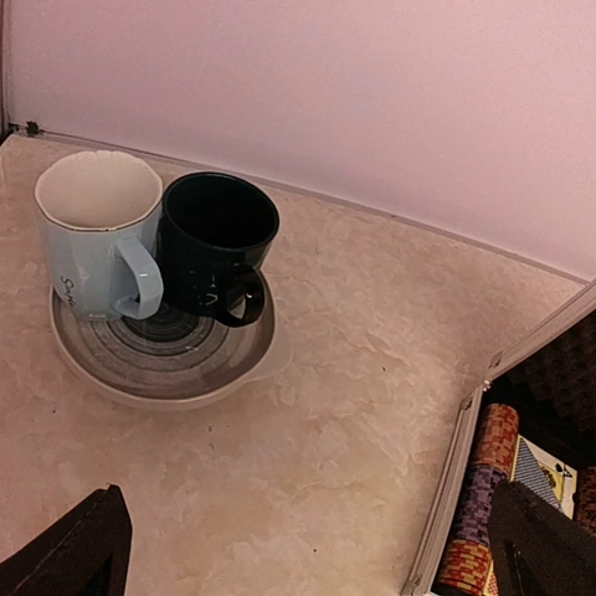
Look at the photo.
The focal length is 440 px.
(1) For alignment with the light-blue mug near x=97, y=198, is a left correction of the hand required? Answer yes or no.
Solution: yes
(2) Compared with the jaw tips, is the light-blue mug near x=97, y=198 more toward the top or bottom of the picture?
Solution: The light-blue mug near x=97, y=198 is nearer the top of the picture than the jaw tips.
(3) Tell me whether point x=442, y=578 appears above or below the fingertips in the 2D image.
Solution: In the 2D image, point x=442, y=578 is below the fingertips.
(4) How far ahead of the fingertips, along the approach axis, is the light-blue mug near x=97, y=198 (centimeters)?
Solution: About 22 cm along the axis.
